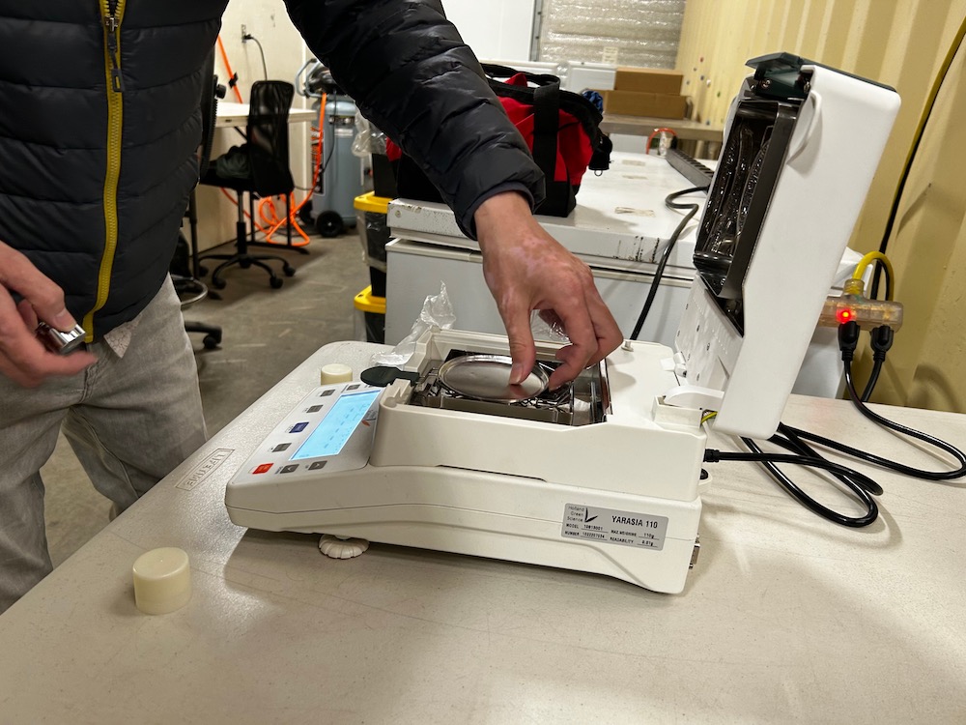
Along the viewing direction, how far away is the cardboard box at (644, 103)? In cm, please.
330.2 cm
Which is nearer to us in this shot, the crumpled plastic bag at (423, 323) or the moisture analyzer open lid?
the moisture analyzer open lid
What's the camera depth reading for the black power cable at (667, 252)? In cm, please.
129.0 cm
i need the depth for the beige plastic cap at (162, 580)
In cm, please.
77.5 cm
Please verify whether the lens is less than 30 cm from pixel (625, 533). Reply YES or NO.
NO
